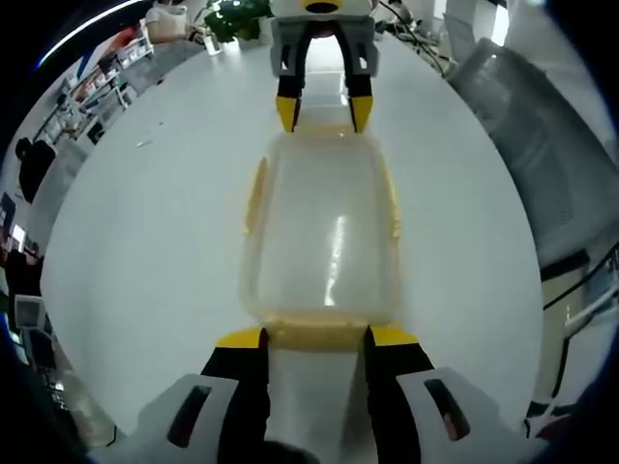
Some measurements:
Operator: Now determine: the side latches seen at (x=255, y=193) or the point at (x=206, y=136), which is farther from the camera?
Robot: The point at (x=206, y=136)
Operator: How far is the white round worktop seen at (x=145, y=251) from me, looking through this camera? Give it in mm. Roughly is fine. Say it as you would aloud.
Robot: One hundred sixty millimetres
Operator: How far is the point at (x=271, y=373) from where the picture was taken? Give it in mm. Roughly is fine. Say it as you would aloud.
Robot: One hundred thirteen millimetres
Operator: Compared to the point at (x=286, y=304), how much farther from the lens is the point at (x=363, y=192)? Give it in mm. Roughly is fine. Say it as you would aloud.
Robot: Thirty-four millimetres
Operator: The point at (x=345, y=168) and the point at (x=177, y=101): which is further from the camera?
Robot: The point at (x=177, y=101)
Operator: What's the z-distance of the point at (x=160, y=312) from the camera? Give it in mm. Roughly is fine. Say it as you would aloud.
Robot: One hundred thirty-three millimetres
